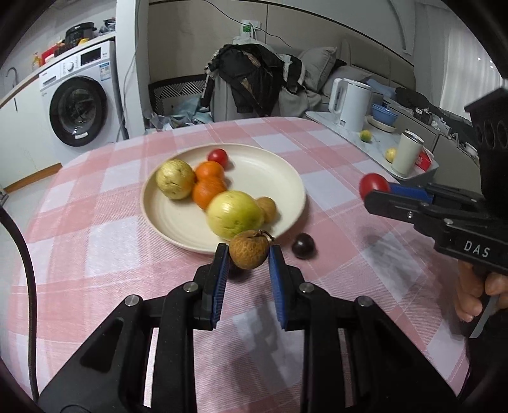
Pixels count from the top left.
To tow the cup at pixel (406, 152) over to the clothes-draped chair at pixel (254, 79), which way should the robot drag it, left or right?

Left

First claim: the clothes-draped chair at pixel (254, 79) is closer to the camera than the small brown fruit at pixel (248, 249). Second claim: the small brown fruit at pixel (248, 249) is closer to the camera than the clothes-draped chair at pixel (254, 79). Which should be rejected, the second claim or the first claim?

The first claim

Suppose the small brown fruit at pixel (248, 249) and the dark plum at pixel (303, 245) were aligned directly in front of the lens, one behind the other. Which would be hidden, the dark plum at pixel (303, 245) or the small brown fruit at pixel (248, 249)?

The dark plum

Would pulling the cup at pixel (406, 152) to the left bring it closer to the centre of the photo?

Yes

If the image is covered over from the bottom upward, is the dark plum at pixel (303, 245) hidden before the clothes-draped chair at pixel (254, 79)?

Yes

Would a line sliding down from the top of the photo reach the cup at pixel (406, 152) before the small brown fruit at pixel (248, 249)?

Yes

